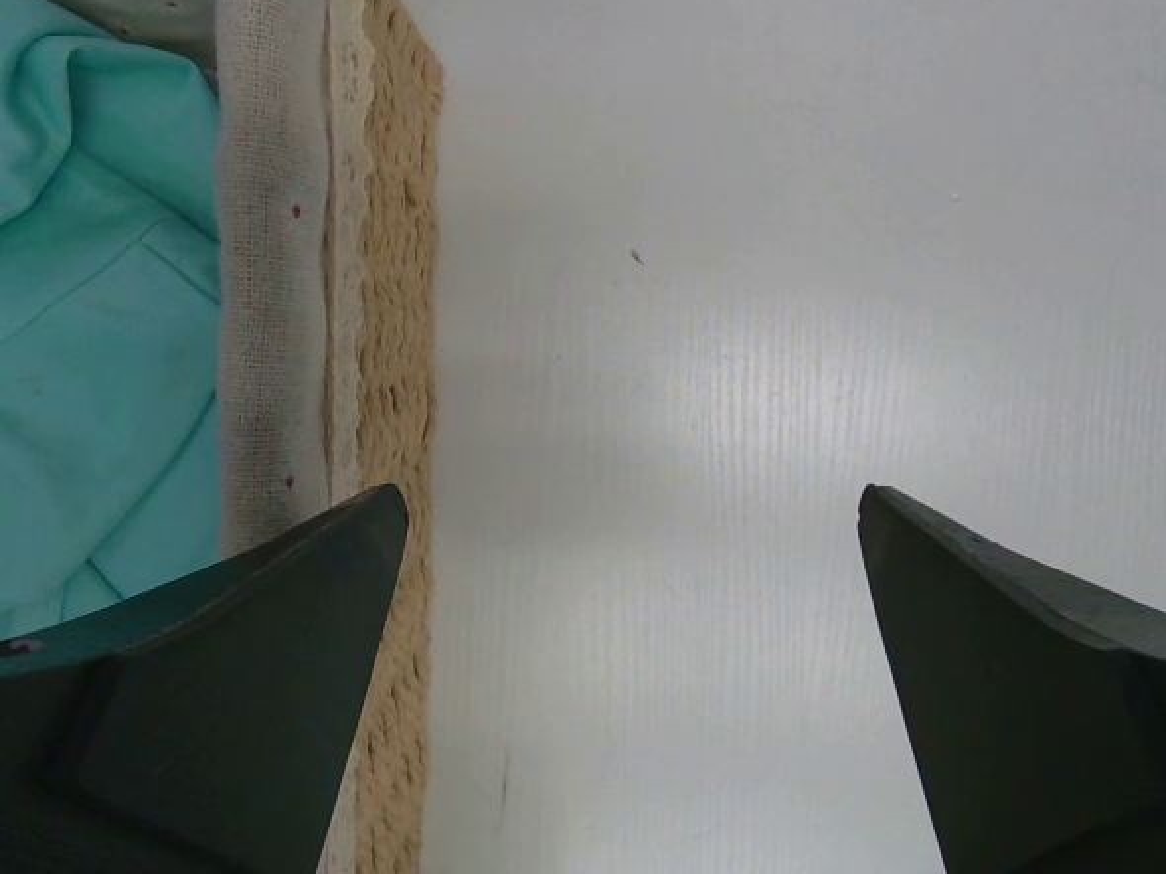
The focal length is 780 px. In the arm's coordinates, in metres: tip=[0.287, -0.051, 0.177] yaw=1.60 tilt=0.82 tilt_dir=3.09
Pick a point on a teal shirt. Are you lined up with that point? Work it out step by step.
Teal shirt: at (107, 121)
Spot straight below the gripper: (599, 427)
Error right in the picture ≈ -0.162 m
Error up in the picture ≈ 0.107 m
Picture right, in the arm's axes = (cos(yaw), sin(yaw)) = (cos(1.60), sin(1.60)) = (-0.029, 1.000)
Picture up, in the arm's axes = (-sin(yaw), cos(yaw)) = (-1.000, -0.029)
Move = error right × picture right + error up × picture up = -0.162 × (-0.029, 1.000) + 0.107 × (-1.000, -0.029) = (-0.102, -0.165) m
Goal = tip + move = (0.287, -0.051) + (-0.102, -0.165) = (0.185, -0.216) m
Length of the move = √((-0.102)² + (-0.165)²) = 0.194 m
Lined up (within 0.02 m)? 0.194 ≥ 0.02, so no
